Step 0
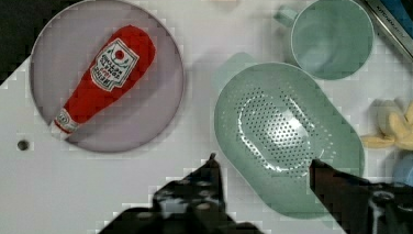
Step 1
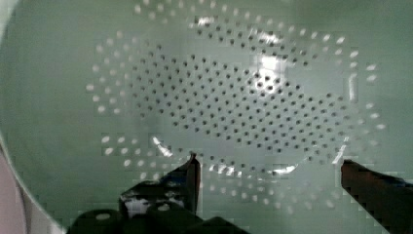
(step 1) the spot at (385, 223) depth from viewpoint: 131 mm
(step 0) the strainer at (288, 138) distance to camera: 538 mm
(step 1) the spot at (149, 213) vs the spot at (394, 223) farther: the spot at (394, 223)
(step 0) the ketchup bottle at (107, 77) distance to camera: 508 mm
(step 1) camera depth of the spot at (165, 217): 97 mm
